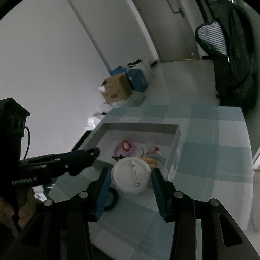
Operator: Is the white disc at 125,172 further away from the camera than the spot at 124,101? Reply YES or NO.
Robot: NO
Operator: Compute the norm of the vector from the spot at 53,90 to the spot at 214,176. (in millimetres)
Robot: Best guess: 1154 millimetres.
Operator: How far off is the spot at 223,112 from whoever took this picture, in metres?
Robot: About 0.239 metres from the camera.
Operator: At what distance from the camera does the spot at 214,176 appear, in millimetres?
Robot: Somewhere near 155 millimetres.
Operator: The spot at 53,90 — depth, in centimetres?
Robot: It's about 88.0 centimetres away.
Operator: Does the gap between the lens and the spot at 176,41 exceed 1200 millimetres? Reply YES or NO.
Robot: YES
